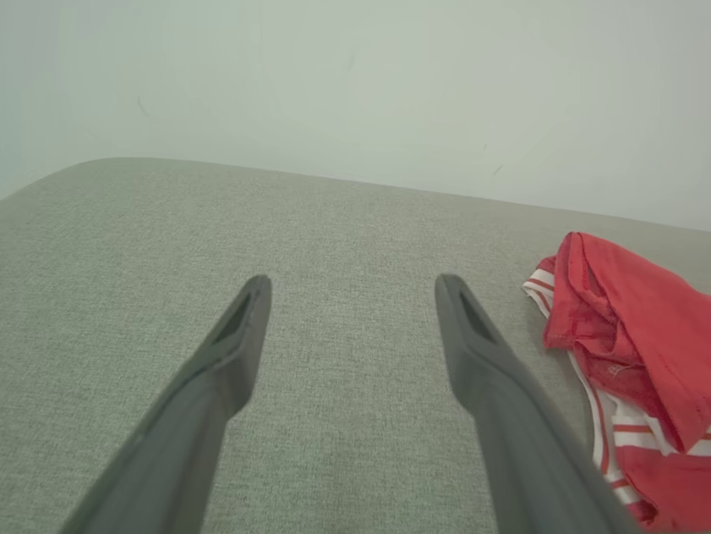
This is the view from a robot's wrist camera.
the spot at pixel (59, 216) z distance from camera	0.35 metres
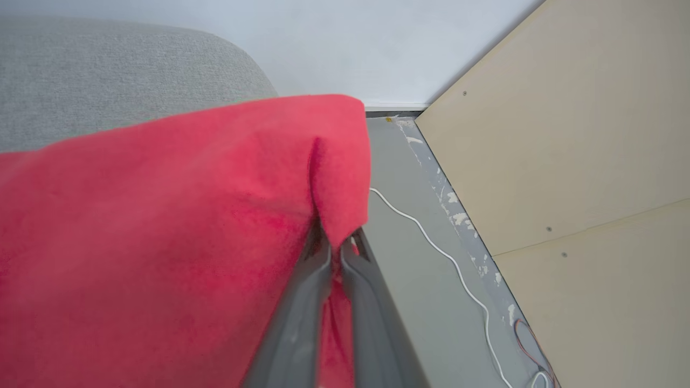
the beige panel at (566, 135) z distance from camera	0.61 metres
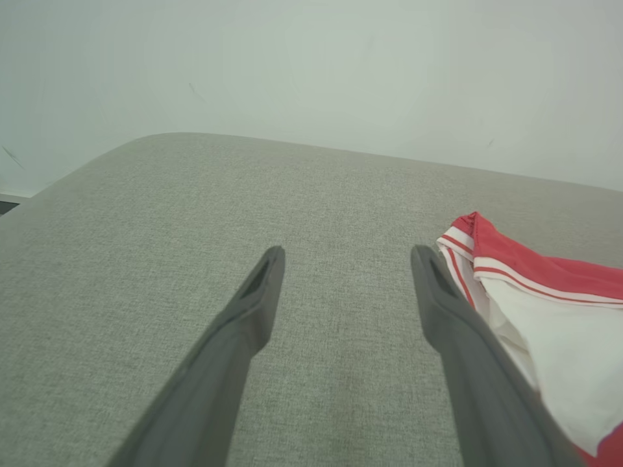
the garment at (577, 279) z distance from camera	0.23 metres
